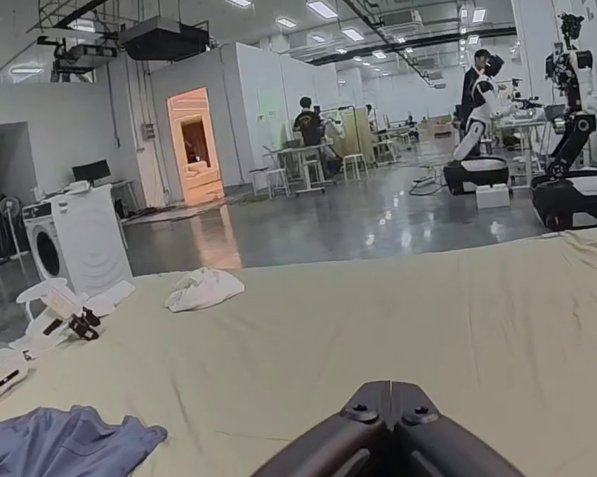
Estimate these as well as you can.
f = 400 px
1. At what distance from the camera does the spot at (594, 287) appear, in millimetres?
Around 677 millimetres.
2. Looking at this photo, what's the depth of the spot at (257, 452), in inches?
Around 20.8 inches.
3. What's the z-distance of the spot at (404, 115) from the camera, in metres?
Around 7.011 metres.
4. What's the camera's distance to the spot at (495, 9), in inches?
Around 235.7 inches.
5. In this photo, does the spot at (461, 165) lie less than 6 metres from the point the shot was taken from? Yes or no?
Yes.
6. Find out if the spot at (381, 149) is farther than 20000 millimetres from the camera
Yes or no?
No.
